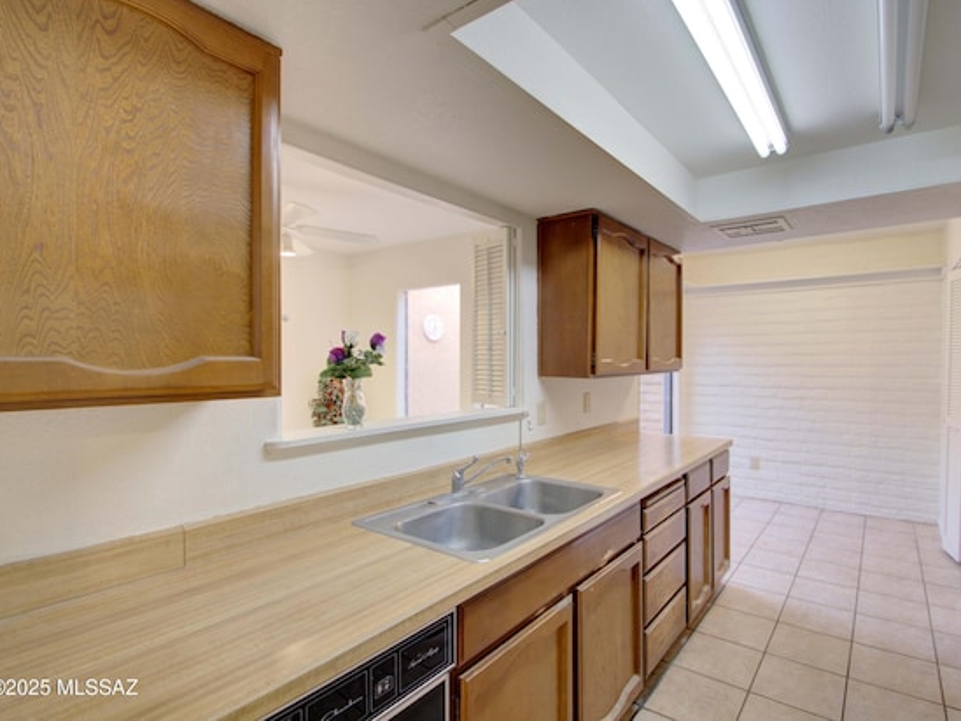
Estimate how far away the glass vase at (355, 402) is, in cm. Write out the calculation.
Edge pixels: (355, 378), (353, 426)
Actual size ≈ 16.9 cm
Apparent size = sqrt((355 - 353)^2 + (426 - 378)^2) = 48 px
Focal length ≈ 490 px
Distance = focal length * actual size / apparent size = 490 * 16.9 / 48 = 172.5 cm
